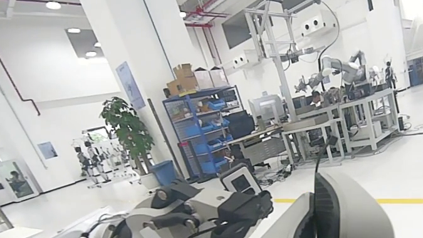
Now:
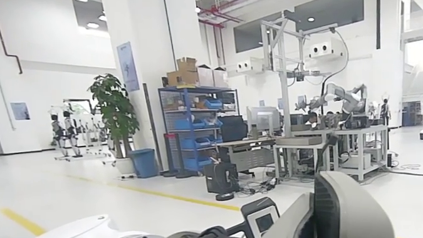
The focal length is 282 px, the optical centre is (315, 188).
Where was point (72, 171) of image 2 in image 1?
[105, 195]
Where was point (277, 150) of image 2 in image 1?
[286, 137]
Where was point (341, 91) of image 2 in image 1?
[337, 63]
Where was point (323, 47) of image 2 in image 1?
[313, 22]
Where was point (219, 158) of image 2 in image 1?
[232, 156]
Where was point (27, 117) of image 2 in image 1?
[54, 154]
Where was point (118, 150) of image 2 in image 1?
[141, 168]
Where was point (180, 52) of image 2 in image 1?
[175, 60]
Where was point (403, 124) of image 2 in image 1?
[411, 84]
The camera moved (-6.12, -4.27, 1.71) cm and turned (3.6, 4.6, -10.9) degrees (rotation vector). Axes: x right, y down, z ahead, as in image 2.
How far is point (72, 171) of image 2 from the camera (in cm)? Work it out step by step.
Match in image 1: (105, 195)
Lens distortion: small
With the camera's turn undone = (105, 195) rotated by (-3.6, -4.6, 10.9) degrees = (69, 169)
Parallax in x = 69 − 72 = -3 px, too small to triangulate
Depth by eye ≈ 511.2 cm
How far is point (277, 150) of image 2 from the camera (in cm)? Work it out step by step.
Match in image 1: (286, 137)
Lens distortion: small
With the camera's turn undone = (286, 137) rotated by (-3.6, -4.6, 10.9) degrees = (272, 148)
Parallax in x = 272 − 277 = -5 px, too small to triangulate
Depth by eye ≈ 406.4 cm
